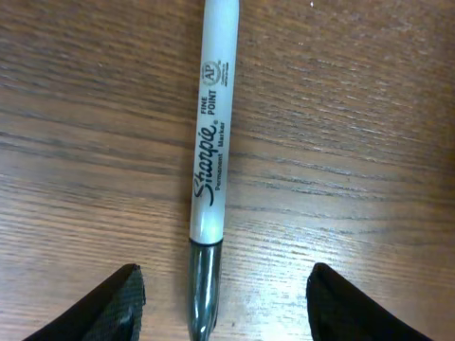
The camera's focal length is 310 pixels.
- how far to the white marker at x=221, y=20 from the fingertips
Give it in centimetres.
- approx. 8.0 centimetres
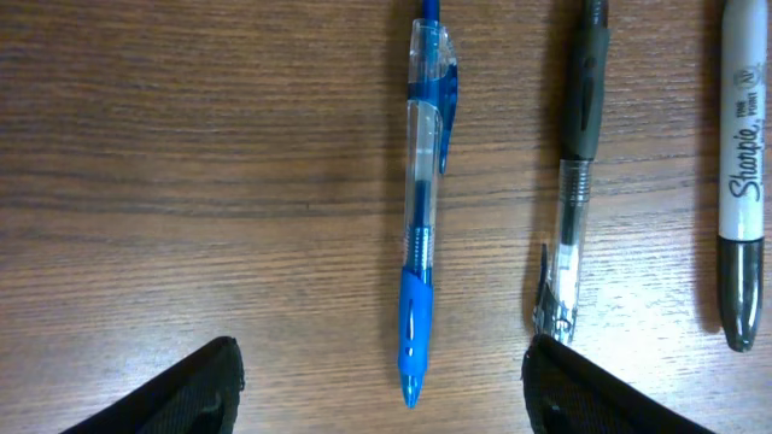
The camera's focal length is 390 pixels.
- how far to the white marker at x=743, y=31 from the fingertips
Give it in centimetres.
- approx. 15.4 centimetres
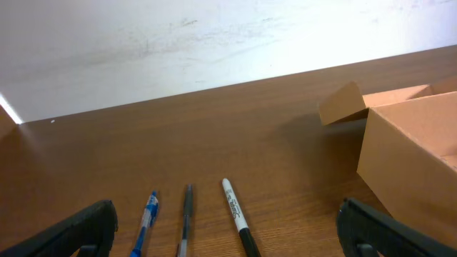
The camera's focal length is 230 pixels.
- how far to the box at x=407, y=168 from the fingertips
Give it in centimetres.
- approx. 21.2 centimetres
